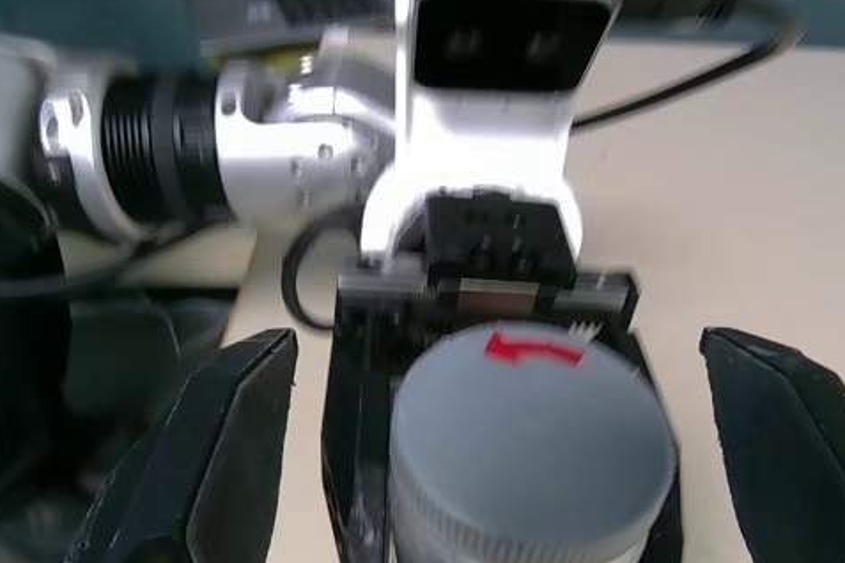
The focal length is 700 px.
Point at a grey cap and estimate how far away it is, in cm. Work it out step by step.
Position in the image: (532, 445)
Edge pixels: (390, 438), (674, 458)
Span in the image = sqrt((674 - 390)^2 + (458 - 438)^2) = 285 px
Physical span ≈ 5.0 cm
Depth = focal length * physical span / span in the image = 700 * 5.0 / 285 = 12.3 cm
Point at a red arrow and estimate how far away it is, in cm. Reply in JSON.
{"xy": [503, 349], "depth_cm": 13.9}
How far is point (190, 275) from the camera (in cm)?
154.6
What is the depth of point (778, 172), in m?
0.532
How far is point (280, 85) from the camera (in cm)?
25.4
